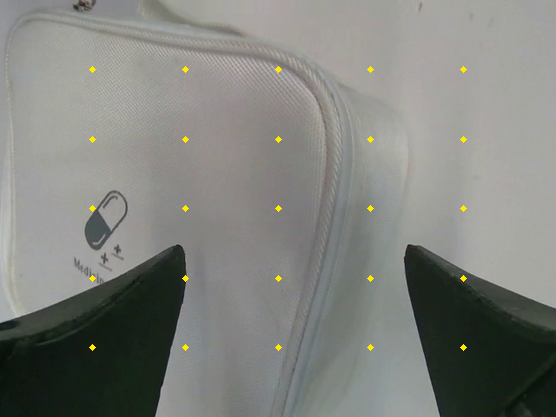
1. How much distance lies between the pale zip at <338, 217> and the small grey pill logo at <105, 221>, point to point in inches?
6 in
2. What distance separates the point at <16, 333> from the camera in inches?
3 in
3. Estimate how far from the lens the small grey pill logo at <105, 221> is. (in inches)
9 in
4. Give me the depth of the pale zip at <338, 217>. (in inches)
6 in
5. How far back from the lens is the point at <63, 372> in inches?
3 in
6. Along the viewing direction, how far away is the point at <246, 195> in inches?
6 in
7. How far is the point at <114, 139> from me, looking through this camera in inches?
8 in
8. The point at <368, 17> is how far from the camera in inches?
8 in
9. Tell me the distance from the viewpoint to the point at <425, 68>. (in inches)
8 in
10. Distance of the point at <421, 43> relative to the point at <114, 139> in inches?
7 in
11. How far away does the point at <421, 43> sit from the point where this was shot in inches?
8 in
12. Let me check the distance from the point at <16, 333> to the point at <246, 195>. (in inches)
4 in
